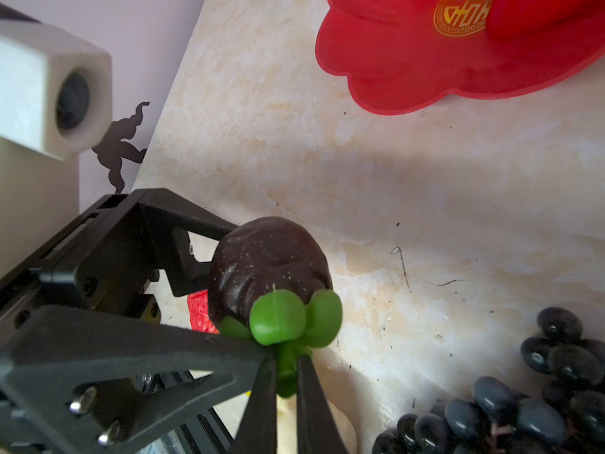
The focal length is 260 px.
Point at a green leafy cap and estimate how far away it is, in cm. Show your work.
Position in the image: (278, 318)
Edge pixels: (249, 322), (306, 310)
Apparent size = √((306 - 249)² + (322 - 310)²) = 58 px
Actual size ≈ 2.1 cm
Depth = focal length × actual size / apparent size = 260 × 2.1 / 58 = 9.4 cm
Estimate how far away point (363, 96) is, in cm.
21.9
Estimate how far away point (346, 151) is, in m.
0.274
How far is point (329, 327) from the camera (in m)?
0.105
